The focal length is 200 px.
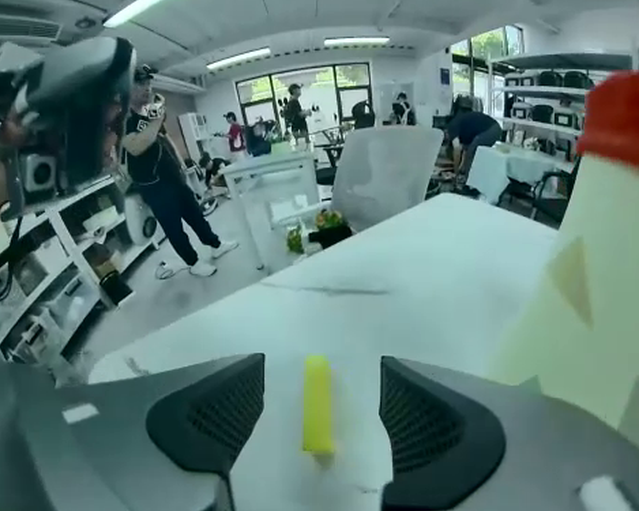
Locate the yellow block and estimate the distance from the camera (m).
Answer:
[318, 406], 0.114 m

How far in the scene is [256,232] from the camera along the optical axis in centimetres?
222.5

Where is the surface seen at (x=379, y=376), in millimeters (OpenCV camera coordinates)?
(47, 96, 144)

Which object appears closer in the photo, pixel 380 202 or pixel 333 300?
pixel 333 300

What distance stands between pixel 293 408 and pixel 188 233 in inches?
119.23

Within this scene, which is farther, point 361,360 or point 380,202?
point 380,202

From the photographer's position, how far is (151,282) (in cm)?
170.9

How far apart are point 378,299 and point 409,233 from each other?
0.146m

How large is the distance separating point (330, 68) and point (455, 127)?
12.761 feet

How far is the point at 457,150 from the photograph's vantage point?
2069mm

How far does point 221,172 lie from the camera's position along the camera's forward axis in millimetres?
1169

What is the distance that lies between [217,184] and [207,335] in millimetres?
4260

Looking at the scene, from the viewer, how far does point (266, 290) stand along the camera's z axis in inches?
9.68

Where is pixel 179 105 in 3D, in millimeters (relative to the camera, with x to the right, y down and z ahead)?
(-3241, -3460, 3597)

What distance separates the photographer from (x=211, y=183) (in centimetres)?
368.0

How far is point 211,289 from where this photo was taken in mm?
1517

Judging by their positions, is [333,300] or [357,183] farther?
[357,183]

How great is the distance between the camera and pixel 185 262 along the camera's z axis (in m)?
1.585
